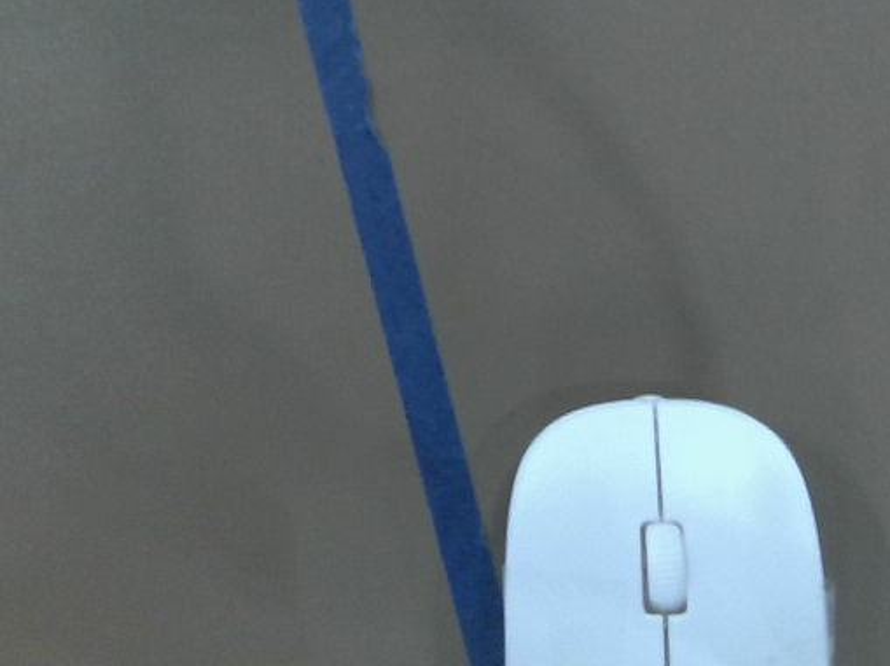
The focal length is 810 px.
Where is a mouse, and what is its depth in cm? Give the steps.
Position in the image: (661, 542)
Edges: (507, 530), (815, 530)
Size in pixels = 815 - 507 = 308 px
True size ≈ 5.6 cm
Distance from the camera = focal length × true size / size in pixels = 810 × 5.6 / 308 = 14.7 cm
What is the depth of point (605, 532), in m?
0.147
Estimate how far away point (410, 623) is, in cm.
17.4
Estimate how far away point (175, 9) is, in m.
0.163
